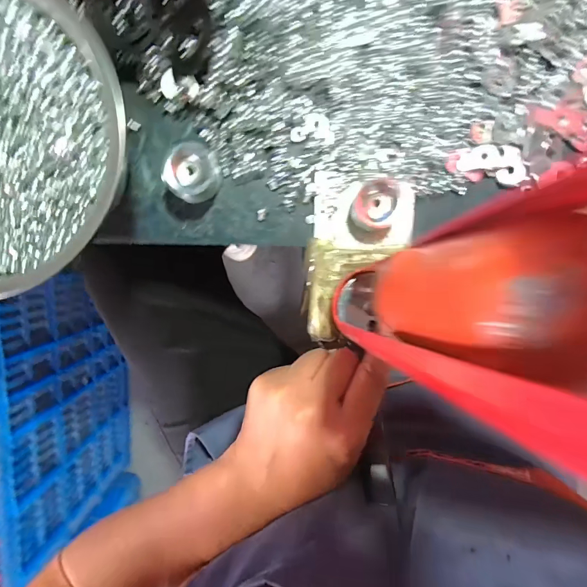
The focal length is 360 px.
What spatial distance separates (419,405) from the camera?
325 millimetres

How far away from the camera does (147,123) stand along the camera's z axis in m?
0.27

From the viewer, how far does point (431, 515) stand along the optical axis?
0.19 meters

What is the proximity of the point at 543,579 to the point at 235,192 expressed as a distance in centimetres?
27.5

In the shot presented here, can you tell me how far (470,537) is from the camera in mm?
172

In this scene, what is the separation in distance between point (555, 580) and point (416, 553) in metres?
0.05

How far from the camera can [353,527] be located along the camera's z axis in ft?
0.63

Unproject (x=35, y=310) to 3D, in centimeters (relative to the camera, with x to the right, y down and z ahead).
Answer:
(-41.3, 2.6, 56.3)

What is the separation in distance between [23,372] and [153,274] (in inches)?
11.37

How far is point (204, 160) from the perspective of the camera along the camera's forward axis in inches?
9.88

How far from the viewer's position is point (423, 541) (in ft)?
0.57

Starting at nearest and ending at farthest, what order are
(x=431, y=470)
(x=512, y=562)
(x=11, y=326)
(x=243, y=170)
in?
1. (x=512, y=562)
2. (x=431, y=470)
3. (x=243, y=170)
4. (x=11, y=326)

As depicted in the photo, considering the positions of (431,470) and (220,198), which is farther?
(220,198)

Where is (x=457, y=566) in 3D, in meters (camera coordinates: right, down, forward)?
(0.072, 0.120, 0.161)

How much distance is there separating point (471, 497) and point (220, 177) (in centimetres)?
26.5

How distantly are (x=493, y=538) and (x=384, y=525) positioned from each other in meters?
0.05

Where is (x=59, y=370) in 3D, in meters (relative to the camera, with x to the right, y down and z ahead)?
(-0.410, 0.132, 0.616)

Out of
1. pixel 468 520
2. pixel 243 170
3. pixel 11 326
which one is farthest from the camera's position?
pixel 11 326

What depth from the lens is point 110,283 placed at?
0.35m

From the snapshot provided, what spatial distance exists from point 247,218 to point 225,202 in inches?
0.81

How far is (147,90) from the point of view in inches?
10.61

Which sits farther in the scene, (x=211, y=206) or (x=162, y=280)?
(x=162, y=280)

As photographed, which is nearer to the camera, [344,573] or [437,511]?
[344,573]
